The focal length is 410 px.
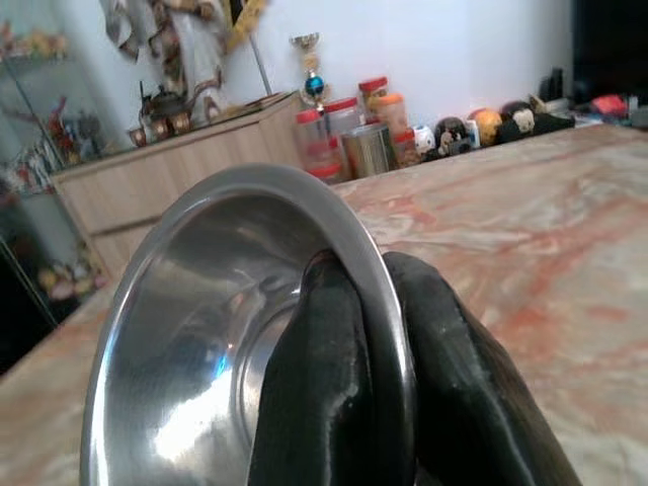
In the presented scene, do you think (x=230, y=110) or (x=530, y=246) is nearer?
(x=530, y=246)

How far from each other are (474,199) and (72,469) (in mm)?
515

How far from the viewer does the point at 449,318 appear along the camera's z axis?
65mm

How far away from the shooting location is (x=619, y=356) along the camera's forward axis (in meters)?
0.258

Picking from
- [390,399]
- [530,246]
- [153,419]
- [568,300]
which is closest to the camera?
[390,399]

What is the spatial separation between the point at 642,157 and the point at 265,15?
1194mm

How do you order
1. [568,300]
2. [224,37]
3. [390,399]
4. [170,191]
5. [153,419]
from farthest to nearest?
[224,37] → [170,191] → [568,300] → [153,419] → [390,399]

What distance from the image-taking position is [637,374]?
24.4 centimetres

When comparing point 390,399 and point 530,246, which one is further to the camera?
point 530,246

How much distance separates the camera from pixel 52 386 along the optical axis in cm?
42.9

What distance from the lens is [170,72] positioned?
1.190 meters

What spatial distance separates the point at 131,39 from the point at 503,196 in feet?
3.714

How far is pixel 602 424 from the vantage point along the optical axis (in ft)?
0.729

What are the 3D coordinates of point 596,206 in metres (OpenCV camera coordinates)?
(0.298, -0.039, 0.442)

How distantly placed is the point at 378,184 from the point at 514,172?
23.5 centimetres

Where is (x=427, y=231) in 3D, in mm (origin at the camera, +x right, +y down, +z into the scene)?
(128, -12, 502)

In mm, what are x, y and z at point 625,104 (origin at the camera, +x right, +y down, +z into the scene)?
(826, -375, 1110)

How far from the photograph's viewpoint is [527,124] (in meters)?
1.277

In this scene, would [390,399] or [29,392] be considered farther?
[29,392]

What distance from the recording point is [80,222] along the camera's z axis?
1077mm

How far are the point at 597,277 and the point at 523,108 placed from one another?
1.142 m

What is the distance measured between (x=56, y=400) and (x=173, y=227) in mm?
381

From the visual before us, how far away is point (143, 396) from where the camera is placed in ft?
0.463
